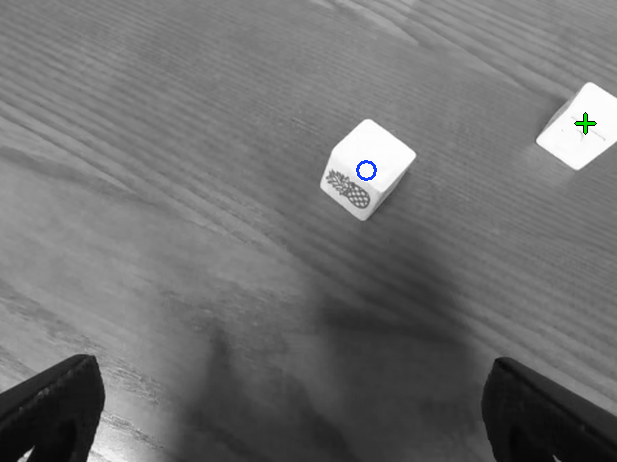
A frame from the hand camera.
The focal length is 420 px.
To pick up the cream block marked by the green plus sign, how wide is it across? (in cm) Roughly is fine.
3
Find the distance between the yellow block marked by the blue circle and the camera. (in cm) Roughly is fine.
18
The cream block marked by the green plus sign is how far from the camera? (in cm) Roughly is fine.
22
